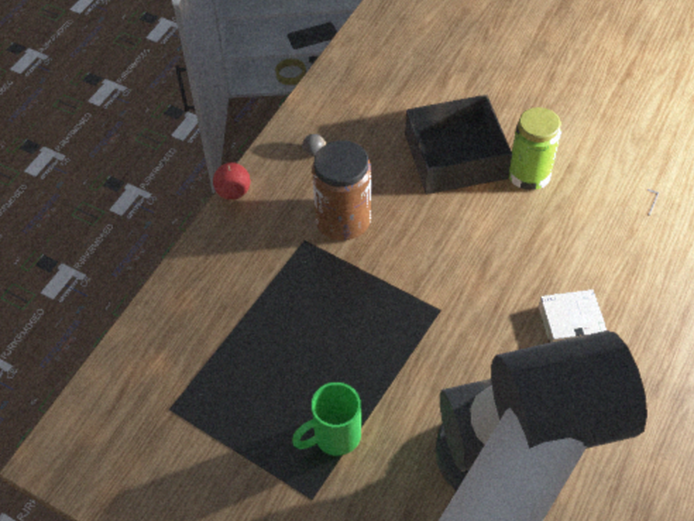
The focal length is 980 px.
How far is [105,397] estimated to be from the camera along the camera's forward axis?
1.424 m

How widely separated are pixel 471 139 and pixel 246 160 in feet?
1.275

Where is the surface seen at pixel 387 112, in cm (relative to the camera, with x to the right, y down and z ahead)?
(7.0, -26.2, 173.1)

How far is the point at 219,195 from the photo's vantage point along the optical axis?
1.610m

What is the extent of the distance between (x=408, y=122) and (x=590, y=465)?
0.631m

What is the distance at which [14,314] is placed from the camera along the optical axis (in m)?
2.547

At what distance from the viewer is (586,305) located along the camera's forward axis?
1.467 metres

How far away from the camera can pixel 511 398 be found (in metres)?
0.942

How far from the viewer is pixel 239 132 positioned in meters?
2.893

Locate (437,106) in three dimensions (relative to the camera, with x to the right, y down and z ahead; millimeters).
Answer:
(152, -259, 1655)

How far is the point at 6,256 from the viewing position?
265.3cm

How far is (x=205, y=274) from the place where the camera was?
5.063ft

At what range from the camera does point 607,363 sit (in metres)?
0.925

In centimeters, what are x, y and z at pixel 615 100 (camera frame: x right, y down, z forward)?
(46.7, -27.8, 173.3)

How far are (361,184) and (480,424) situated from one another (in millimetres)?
449
